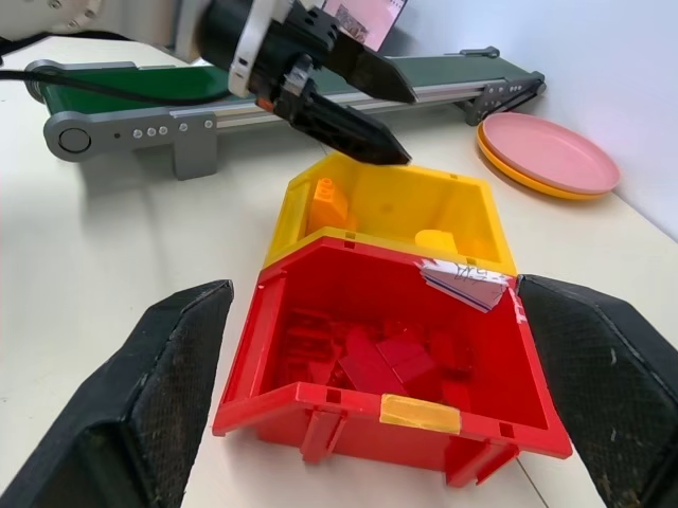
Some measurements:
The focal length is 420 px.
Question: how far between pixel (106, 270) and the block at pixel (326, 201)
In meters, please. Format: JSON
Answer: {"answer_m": 0.179}

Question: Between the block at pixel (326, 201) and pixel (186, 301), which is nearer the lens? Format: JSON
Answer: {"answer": "pixel (186, 301)"}

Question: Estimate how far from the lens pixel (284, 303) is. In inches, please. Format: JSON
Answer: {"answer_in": 10.8}

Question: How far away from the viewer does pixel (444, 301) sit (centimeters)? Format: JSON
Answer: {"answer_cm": 28.8}

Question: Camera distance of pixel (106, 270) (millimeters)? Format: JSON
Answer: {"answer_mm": 318}

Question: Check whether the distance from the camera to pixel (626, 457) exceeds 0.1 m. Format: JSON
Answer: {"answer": false}

